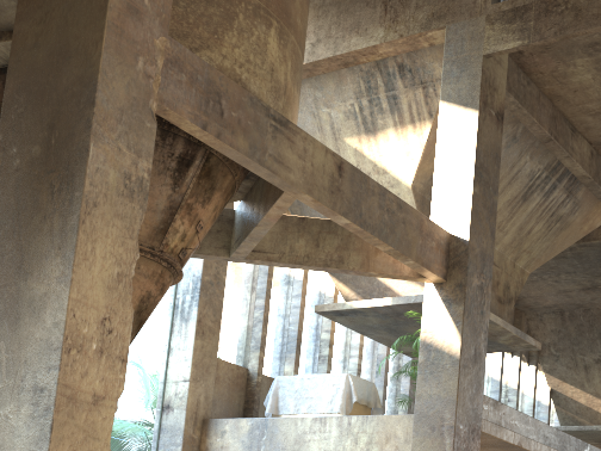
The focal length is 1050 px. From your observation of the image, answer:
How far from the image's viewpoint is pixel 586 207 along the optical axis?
64.4 ft

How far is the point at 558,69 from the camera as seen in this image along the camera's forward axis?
1593 cm

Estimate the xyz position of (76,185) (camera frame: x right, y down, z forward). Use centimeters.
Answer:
(-159, -27, 768)

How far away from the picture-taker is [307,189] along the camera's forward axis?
1139cm

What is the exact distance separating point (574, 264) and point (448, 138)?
8696 millimetres

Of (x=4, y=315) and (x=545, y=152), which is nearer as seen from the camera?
(x=4, y=315)

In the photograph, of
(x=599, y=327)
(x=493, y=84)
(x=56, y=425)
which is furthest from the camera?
(x=599, y=327)

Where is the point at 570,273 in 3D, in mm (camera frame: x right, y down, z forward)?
(5791, 1035, 22688)

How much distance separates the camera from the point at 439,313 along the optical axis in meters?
13.6

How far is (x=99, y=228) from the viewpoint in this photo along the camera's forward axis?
25.2ft

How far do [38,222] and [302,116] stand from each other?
9731 mm

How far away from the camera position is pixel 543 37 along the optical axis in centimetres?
1413

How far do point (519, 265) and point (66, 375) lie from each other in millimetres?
13481

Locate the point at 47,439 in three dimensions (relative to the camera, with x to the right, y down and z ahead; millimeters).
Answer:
(-1733, 1442, 7026)

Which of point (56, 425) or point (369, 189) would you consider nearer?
point (56, 425)

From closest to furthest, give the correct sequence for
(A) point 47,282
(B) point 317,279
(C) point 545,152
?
1. (A) point 47,282
2. (C) point 545,152
3. (B) point 317,279

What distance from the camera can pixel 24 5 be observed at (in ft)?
28.7

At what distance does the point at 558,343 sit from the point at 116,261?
64.8 feet

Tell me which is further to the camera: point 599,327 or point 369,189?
point 599,327

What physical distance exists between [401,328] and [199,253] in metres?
5.44

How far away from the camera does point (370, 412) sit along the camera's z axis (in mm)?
15793

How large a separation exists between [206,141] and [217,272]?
21.4 ft

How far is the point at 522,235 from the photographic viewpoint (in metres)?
19.0
